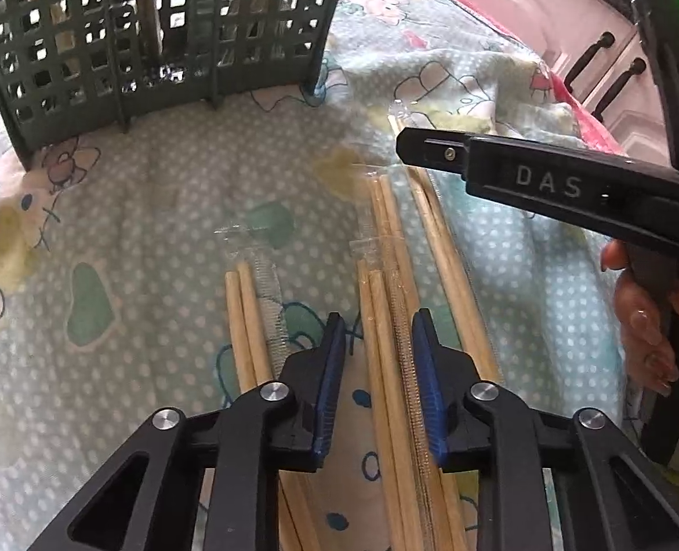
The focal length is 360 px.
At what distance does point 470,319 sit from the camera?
0.138 meters

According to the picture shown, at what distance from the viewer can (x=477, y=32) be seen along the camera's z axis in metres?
0.323

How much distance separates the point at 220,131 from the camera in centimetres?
15.5

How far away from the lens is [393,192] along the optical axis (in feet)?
0.529

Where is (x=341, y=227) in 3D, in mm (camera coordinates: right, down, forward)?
(1, -19, 146)

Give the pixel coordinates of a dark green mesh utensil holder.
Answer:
(159, 11)

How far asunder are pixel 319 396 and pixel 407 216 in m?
0.099

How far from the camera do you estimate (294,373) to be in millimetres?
93

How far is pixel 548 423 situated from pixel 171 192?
0.151 metres

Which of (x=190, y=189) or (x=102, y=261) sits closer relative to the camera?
(x=102, y=261)

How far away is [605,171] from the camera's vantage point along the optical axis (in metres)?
0.068

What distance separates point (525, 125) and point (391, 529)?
273 millimetres

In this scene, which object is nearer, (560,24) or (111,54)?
(111,54)

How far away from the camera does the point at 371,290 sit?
13.6 cm

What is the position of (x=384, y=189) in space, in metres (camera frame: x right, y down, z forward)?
(0.020, -0.039, 0.161)

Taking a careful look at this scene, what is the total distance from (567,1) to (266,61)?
46.7 centimetres

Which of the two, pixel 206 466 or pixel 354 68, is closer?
pixel 206 466

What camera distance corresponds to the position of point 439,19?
30.4 centimetres
